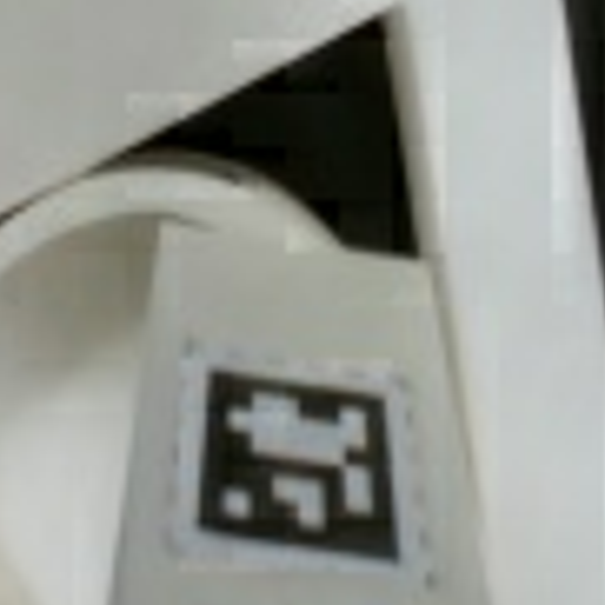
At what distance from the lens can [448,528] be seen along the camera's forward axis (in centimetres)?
10.3

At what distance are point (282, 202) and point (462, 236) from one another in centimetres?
2.5

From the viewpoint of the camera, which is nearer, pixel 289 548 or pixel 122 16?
pixel 289 548

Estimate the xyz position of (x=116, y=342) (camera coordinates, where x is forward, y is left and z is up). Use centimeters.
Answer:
(16.2, 2.9, -0.3)

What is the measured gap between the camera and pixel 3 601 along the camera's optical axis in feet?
0.512

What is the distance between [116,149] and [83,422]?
0.033 m

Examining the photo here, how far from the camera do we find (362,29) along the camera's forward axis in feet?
0.555

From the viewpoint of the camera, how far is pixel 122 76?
5.47 inches

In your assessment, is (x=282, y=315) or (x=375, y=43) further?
(x=375, y=43)

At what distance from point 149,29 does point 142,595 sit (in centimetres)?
6.0

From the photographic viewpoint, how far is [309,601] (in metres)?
0.094

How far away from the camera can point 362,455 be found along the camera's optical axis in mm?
109

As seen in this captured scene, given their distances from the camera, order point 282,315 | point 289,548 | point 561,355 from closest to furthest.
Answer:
point 289,548
point 282,315
point 561,355

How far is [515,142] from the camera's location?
14.2cm

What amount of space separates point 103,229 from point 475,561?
2.99 inches

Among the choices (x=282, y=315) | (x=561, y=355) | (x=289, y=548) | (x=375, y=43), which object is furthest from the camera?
(x=375, y=43)

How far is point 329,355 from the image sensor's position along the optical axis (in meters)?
0.120

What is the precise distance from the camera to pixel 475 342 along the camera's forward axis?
0.144 meters

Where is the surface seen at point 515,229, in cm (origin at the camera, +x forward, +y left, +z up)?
(14.3, -2.9, 0.6)

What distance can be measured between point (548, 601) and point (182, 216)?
0.059m

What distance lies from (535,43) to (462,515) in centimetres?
5.1

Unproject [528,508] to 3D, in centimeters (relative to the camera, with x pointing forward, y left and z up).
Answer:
(14.6, -3.1, -1.6)
